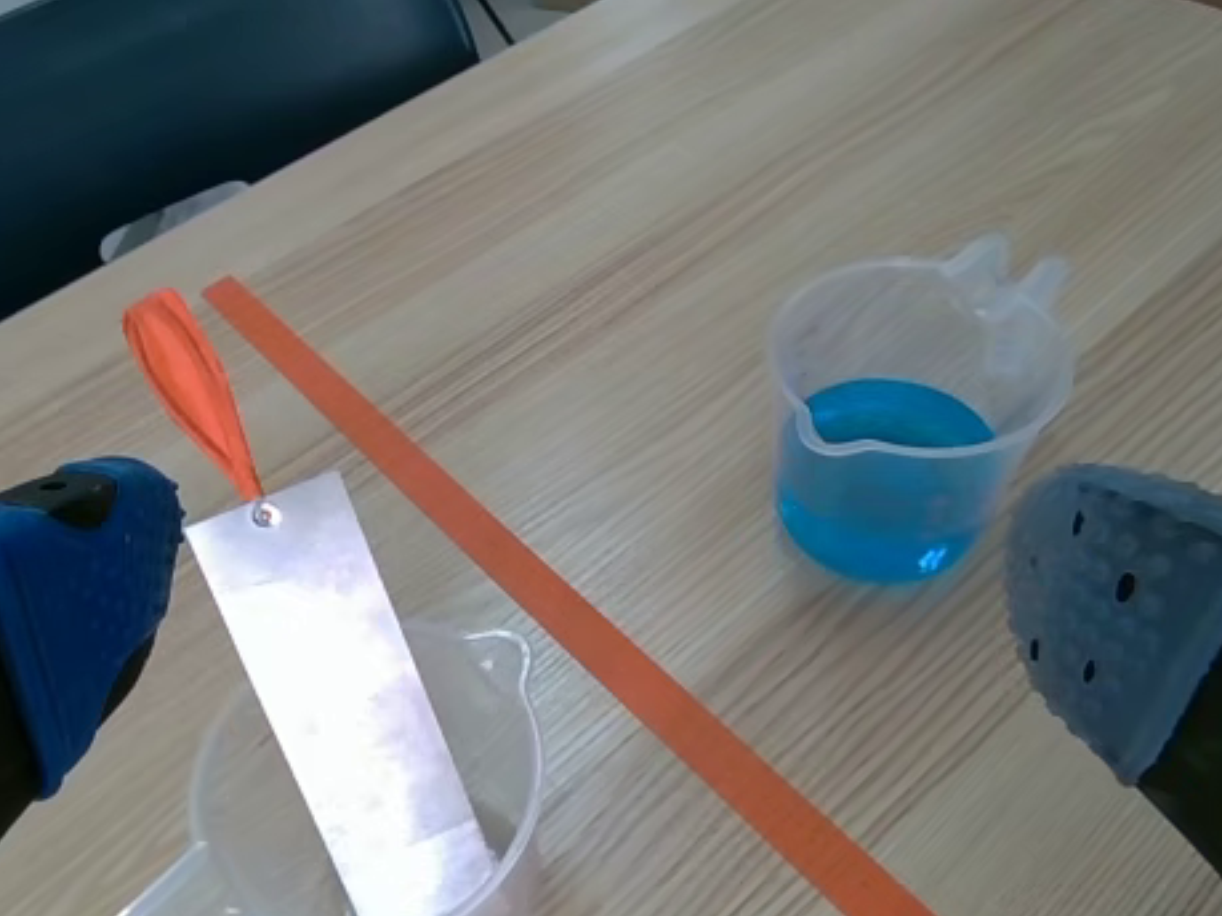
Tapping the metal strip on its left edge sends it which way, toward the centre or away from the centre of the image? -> Toward the centre
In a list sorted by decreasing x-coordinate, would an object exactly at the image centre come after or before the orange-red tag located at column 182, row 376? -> Before
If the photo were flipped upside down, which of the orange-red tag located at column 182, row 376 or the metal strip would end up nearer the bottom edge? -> The orange-red tag
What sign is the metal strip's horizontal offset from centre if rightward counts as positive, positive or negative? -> Negative
